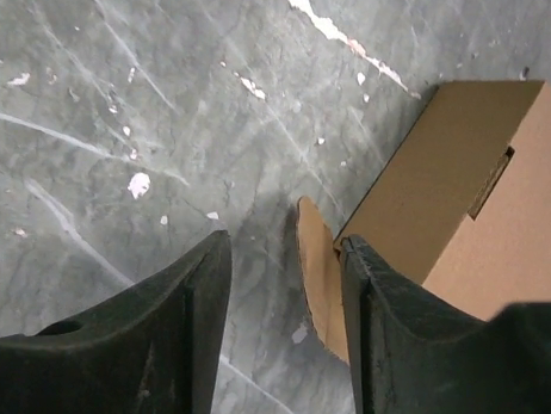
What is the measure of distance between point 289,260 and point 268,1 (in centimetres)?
10.0

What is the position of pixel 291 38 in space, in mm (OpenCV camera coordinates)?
(6, -63, 172)

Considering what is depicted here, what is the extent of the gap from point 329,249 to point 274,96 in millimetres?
64

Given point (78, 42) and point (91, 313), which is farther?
point (78, 42)

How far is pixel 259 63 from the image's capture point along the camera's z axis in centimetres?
16.9

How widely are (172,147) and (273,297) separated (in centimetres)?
7.4

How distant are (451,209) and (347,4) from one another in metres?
0.089

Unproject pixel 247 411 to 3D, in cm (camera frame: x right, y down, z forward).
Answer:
(-1.1, 8.5, 20.1)

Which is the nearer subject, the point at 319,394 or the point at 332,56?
the point at 332,56

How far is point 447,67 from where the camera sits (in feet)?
0.678

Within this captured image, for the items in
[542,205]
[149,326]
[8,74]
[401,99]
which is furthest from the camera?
[401,99]

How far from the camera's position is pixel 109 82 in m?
0.149

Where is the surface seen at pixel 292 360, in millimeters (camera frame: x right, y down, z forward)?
(8, 66, 206)

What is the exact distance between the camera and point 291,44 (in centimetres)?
17.2

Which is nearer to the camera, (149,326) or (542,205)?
(149,326)

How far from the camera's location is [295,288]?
19.8 cm

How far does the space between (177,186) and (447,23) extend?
13.9 cm

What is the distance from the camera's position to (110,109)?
0.151 m

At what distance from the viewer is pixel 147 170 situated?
16.1cm

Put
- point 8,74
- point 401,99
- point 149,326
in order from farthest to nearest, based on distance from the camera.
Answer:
point 401,99 > point 8,74 > point 149,326

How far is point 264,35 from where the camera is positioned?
0.548ft

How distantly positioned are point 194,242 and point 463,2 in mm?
158

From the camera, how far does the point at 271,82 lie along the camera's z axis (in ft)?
0.566
